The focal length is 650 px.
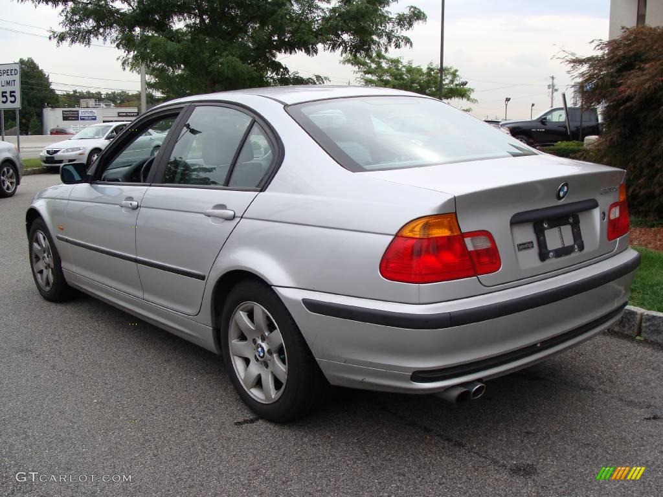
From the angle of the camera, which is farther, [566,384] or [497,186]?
[566,384]

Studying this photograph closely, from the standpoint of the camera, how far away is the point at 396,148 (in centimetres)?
313

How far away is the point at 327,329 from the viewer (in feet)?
8.91

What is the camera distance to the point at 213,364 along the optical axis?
402 centimetres

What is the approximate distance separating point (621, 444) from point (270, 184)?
78.0 inches

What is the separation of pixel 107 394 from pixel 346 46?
444 inches

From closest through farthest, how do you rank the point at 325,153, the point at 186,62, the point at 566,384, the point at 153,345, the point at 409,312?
the point at 409,312, the point at 325,153, the point at 566,384, the point at 153,345, the point at 186,62

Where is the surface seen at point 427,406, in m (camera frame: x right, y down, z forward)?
(0.49, 0.81, 3.34)

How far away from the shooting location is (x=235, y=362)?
3336 millimetres

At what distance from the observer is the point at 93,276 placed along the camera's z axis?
4.53 metres

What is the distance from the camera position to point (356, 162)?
9.64 feet

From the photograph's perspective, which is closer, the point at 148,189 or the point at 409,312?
the point at 409,312

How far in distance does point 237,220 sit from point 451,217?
1.14 meters

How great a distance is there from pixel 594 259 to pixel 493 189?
2.60ft

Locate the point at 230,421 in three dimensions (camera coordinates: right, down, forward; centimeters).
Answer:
(-50, 86, 323)

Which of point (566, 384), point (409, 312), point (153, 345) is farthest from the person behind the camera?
point (153, 345)

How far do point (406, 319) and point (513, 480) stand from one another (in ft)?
2.67

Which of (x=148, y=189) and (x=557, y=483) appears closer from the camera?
(x=557, y=483)

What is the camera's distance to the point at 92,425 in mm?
3189

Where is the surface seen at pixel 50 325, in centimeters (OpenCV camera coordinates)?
(-208, 57, 481)

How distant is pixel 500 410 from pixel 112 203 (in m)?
2.69

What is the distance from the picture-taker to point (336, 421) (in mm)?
3191

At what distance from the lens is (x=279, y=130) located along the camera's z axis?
3221mm
